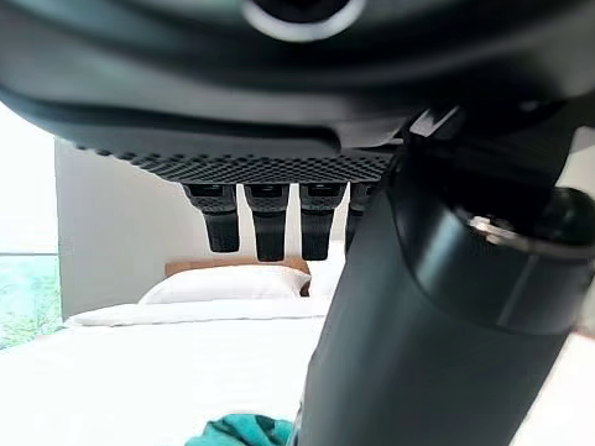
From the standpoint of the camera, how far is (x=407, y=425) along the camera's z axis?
6.2cm

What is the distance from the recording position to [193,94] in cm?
5.4

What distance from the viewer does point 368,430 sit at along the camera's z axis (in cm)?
6.5

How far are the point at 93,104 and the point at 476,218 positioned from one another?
58 mm

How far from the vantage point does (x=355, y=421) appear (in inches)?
2.60

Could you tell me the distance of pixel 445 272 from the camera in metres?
0.05

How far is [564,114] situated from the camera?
0.06 meters

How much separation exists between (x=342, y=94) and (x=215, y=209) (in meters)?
0.10

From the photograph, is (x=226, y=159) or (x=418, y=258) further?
(x=226, y=159)

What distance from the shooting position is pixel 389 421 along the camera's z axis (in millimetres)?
63

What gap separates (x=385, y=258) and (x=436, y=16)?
0.03m

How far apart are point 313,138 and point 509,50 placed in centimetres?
2.9

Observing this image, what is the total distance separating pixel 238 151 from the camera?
71 millimetres

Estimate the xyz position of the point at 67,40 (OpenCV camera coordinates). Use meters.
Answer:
(-0.029, -0.023, 0.048)

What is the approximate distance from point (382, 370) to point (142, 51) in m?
0.06

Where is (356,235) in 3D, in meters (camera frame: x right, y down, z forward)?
(0.011, 0.002, 0.068)

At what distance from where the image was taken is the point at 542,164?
5.6 cm

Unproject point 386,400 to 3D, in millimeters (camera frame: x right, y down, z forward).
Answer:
(15, 30, 62)

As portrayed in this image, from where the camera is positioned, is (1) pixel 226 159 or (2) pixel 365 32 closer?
(2) pixel 365 32

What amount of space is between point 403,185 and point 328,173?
0.03m
